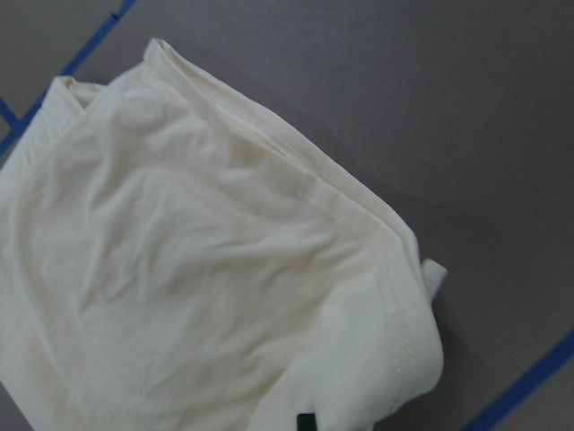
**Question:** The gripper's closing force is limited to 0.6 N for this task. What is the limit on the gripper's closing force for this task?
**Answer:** The closing force is limited to 0.6 N.

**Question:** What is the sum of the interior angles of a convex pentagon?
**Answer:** The interior angles of a convex pentagon sum to 540 degrees.

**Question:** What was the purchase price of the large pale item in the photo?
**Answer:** The photo cannot show that.

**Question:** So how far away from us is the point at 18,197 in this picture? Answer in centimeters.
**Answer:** 32.4 centimeters

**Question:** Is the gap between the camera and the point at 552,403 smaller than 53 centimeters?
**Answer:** yes

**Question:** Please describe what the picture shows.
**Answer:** A crumpled white cloth lies on a dark grey surface marked with blue lines.

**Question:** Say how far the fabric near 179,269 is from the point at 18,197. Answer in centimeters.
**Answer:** 14.3 centimeters

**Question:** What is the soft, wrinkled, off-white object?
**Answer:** A piece of cloth.

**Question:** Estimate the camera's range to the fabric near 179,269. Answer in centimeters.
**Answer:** 30.8 centimeters

